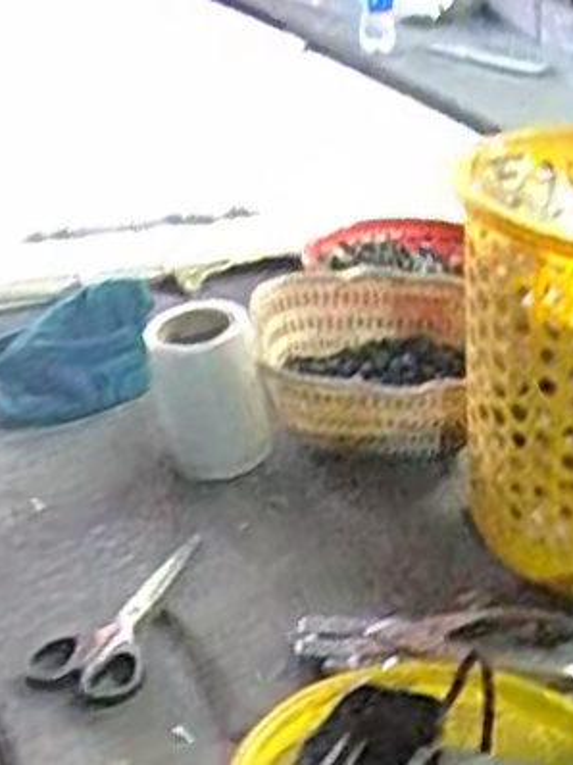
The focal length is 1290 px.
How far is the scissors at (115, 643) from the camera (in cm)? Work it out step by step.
Opposite edges: (23, 674), (198, 547)
Real size across the view ≈ 12.9 cm
Size in pixels = sqrt((198 - 23)^2 + (674 - 547)^2) = 216 px
Distance = focal length * real size / size in pixels = 1290 * 12.9 / 216 = 77.0 cm
